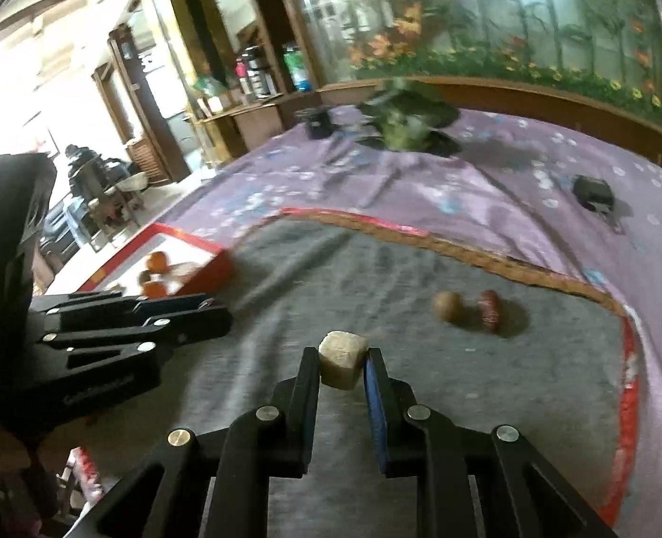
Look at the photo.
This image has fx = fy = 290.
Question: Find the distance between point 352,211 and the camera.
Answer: About 306 millimeters from the camera.

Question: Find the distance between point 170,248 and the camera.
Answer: About 372 millimeters from the camera.

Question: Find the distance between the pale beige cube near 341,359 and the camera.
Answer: About 109 millimeters from the camera.

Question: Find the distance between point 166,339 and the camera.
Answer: About 122 millimeters from the camera.

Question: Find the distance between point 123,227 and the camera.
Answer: About 2853 millimeters from the camera.

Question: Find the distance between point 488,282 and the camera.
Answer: About 198 millimeters from the camera.

